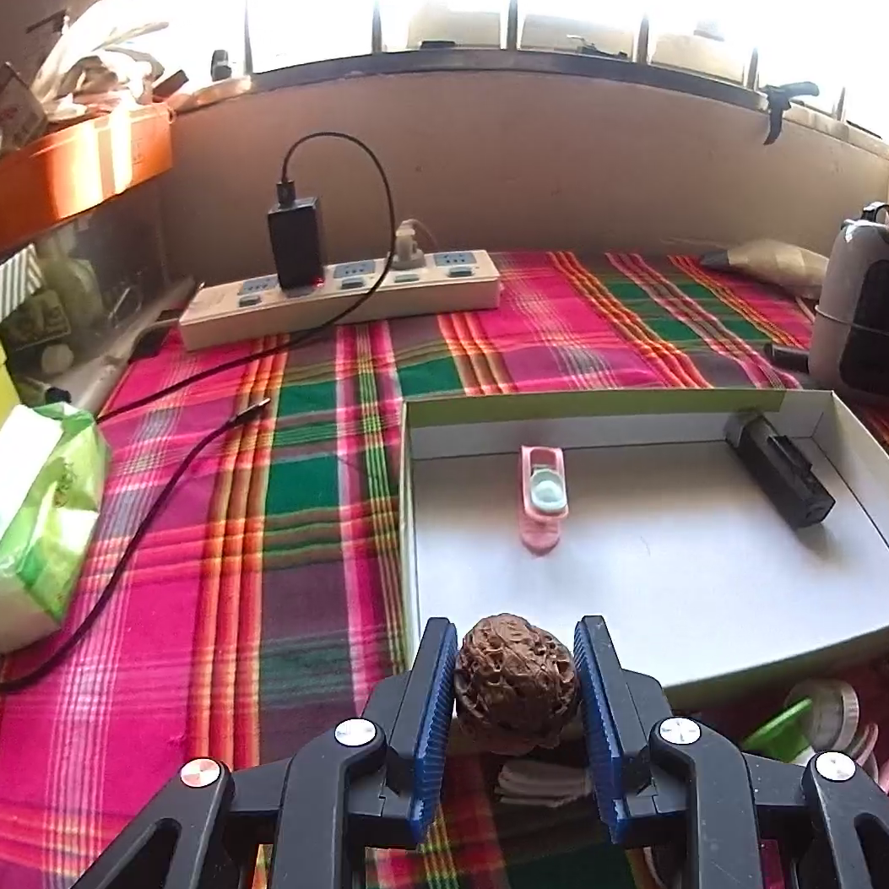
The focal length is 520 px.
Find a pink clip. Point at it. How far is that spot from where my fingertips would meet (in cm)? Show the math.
Where the fingertips would meet: pixel (511, 636), depth ≈ 13.1 cm
Pink clip: pixel (544, 464), depth ≈ 22.4 cm
Ahead = object depth - fingertip depth = 22.4 - 13.1 = 9.3 cm
Right of the fingertips ≈ 1.4 cm
Down from the fingertips ≈ -5.0 cm
Total distance = √(ahead² + right² + down²) = √(9.3² + 1.4² + (-5.0)²) = 10.7 cm
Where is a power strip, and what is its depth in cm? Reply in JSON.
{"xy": [454, 278], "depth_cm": 35.9}
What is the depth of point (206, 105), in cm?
34.6
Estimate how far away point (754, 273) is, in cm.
46.7
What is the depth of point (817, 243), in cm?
53.2
